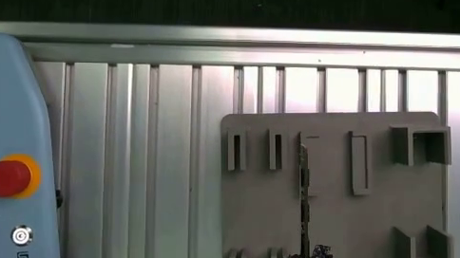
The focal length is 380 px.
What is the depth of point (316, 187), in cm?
34.8
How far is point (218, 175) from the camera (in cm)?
35.0
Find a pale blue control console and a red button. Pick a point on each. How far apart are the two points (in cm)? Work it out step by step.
Pale blue control console: at (19, 254), depth ≈ 30.9 cm
Red button: at (9, 176), depth ≈ 29.2 cm
Gap across the image ≈ 6.8 cm
Depth gap = 30.9 - 29.2 = 1.7 cm
Distance = √(gap across the image² + depth gap²) = √(6.8² + 1.7²) = 7.0 cm
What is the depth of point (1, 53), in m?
0.314
